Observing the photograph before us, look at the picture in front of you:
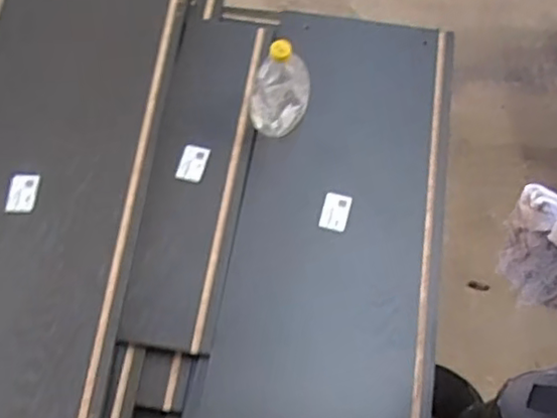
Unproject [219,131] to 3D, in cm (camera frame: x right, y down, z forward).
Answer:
(-10.0, -13.1, 111.2)

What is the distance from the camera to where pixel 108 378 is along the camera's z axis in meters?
0.91

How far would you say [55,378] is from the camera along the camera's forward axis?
35.18 inches

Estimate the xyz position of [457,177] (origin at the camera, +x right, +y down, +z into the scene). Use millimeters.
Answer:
(403, -70, 1486)

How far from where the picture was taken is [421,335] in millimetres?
970

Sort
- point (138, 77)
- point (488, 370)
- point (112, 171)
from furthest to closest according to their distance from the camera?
point (488, 370) > point (138, 77) > point (112, 171)

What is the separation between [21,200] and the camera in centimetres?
100.3

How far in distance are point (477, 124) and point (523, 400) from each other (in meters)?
0.83

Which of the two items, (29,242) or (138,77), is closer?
(29,242)

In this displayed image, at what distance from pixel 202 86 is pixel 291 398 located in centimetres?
53.7

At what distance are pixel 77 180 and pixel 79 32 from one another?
30.8 centimetres

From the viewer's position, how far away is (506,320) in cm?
134.4

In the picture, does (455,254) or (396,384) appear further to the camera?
(455,254)

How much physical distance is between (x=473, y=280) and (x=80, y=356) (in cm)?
83.4

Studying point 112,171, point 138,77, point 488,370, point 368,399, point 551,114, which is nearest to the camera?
point 368,399

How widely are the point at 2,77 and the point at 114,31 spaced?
20.9 cm

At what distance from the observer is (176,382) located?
3.136ft

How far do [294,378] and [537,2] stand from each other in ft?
4.26

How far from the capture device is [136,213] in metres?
1.02

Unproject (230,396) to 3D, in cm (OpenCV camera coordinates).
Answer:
(-6.9, 26.5, 93.9)

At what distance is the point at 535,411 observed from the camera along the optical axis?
0.81m

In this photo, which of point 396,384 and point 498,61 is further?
point 498,61

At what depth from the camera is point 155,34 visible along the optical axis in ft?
3.97
